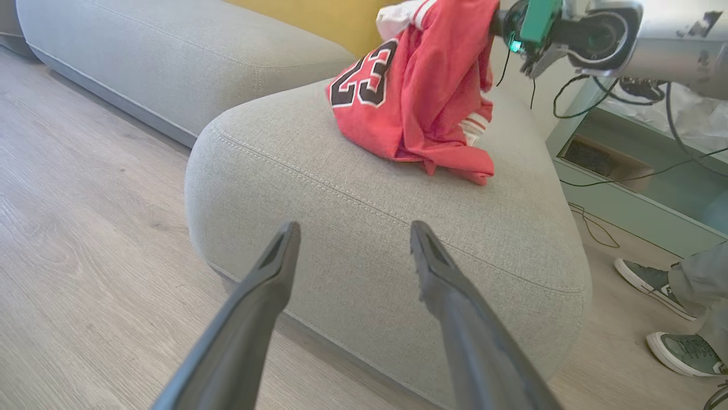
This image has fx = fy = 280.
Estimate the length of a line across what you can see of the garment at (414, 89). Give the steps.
Physical span ≈ 18.0 cm
Edge pixels: (327, 87), (480, 92)
Apparent span = √((480 − 327)² + (92 − 87)²) = 153 px
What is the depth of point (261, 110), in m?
0.39
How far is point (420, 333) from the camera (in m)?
0.31
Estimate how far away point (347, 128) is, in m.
0.33
